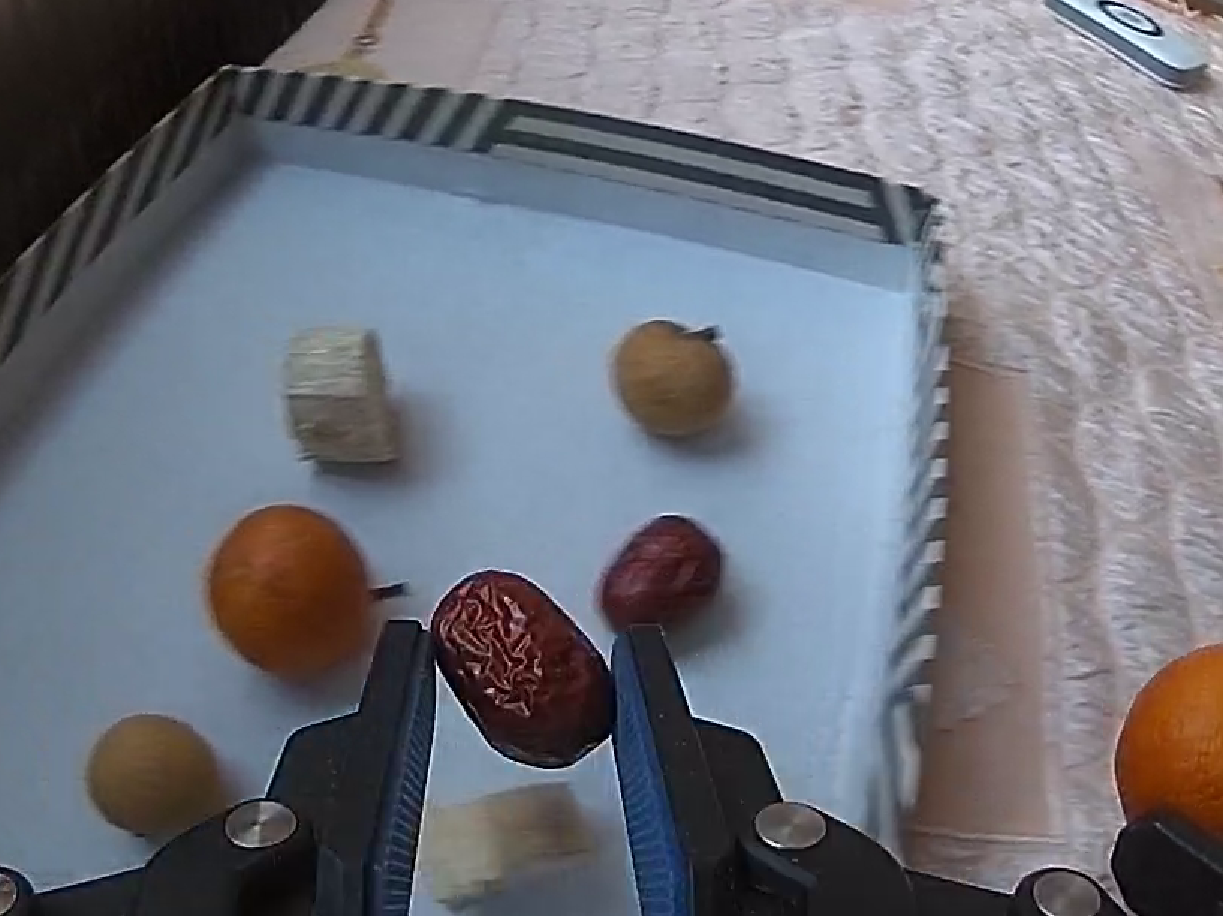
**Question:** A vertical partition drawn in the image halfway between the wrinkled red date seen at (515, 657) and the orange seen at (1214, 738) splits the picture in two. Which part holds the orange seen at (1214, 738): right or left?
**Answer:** Right.

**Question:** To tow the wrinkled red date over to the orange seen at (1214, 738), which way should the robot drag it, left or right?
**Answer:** Right.

